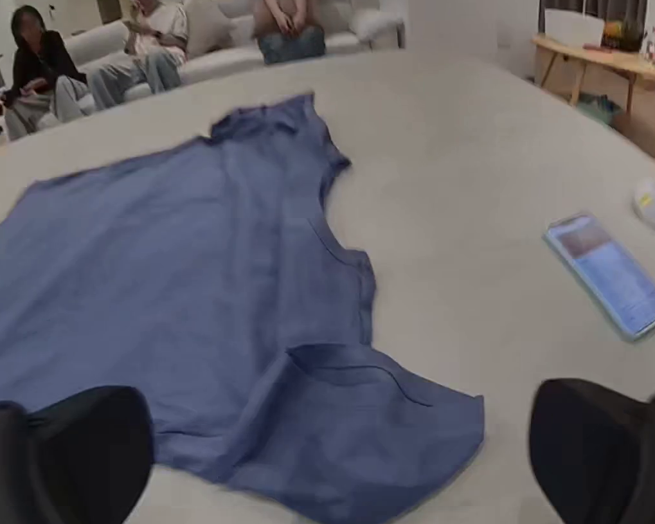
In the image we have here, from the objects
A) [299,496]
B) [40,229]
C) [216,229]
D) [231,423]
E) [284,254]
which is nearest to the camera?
[299,496]

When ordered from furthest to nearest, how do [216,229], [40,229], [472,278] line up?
[40,229] > [216,229] > [472,278]

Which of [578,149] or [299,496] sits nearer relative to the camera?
[299,496]

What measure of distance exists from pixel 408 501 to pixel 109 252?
42.3 centimetres

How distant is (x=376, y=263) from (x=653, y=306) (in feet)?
0.919

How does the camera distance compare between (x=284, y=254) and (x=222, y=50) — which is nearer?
(x=284, y=254)

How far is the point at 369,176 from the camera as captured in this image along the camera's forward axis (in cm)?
46.2

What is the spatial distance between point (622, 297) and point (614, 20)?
11.010 ft

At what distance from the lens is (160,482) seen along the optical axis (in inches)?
8.93

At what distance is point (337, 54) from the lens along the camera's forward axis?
1.725 metres

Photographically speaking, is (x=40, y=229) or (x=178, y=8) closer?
(x=40, y=229)

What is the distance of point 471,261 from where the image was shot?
0.338m

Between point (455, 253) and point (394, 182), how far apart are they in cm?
14.0

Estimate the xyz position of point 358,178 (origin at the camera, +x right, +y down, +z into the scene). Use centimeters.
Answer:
(4.0, -10.7, 45.9)

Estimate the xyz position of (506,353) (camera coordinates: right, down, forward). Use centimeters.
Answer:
(14.1, 7.6, 26.6)

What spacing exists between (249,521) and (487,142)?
21.21 inches

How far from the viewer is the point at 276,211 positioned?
41.6 centimetres

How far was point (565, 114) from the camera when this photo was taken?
53.5 cm

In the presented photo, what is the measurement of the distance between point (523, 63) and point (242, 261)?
85.16 inches

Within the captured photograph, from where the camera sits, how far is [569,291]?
0.959ft

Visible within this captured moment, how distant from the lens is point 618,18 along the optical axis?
1.900 m

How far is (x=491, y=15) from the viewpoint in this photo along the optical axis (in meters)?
1.524

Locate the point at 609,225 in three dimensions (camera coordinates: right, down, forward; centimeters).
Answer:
(32.2, -3.2, 33.6)
